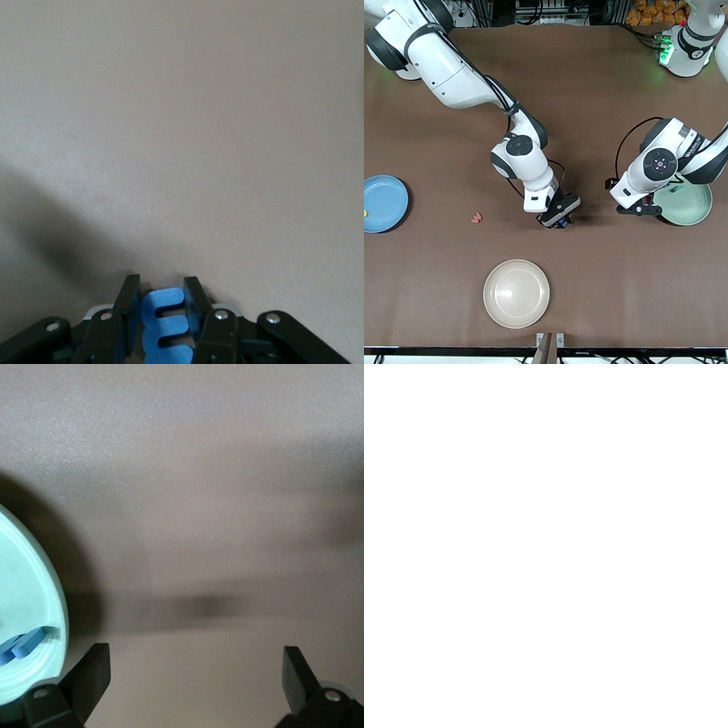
### Check: the blue letter at column 13, row 646 lies to the left of the end effector?
(A) No (B) Yes
B

### Align with the mint plate at column 24, row 590: left or right?
(A) left (B) right
A

### By how much should the gripper move forward to bring its tips level with the mint plate at column 24, row 590?
(A) 22 millimeters (B) 48 millimeters
B

### Approach-axis distance from fingertips to the blue letter at column 13, row 646, please.
(A) 32 millimeters (B) 57 millimeters (C) 18 millimeters (D) 102 millimeters
A

